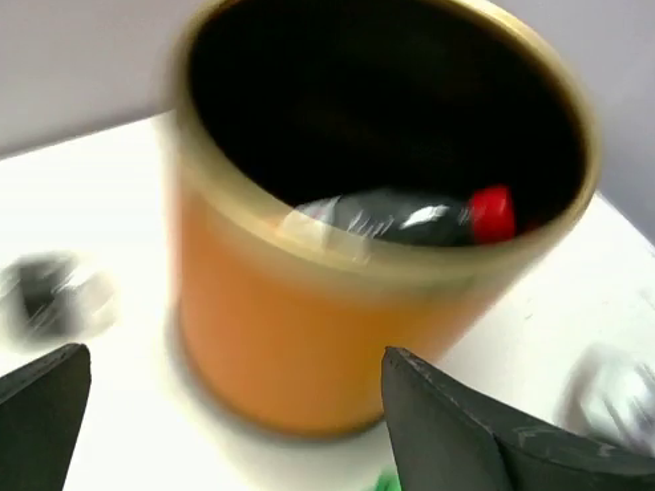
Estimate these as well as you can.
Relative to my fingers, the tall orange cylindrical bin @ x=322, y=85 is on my right.
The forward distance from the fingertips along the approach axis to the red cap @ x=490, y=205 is 0.15 metres.
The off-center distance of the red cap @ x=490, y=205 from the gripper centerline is 0.14 metres right.
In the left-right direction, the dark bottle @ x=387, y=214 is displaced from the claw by 0.09 metres right.
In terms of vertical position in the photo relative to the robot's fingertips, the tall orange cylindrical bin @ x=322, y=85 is further up.
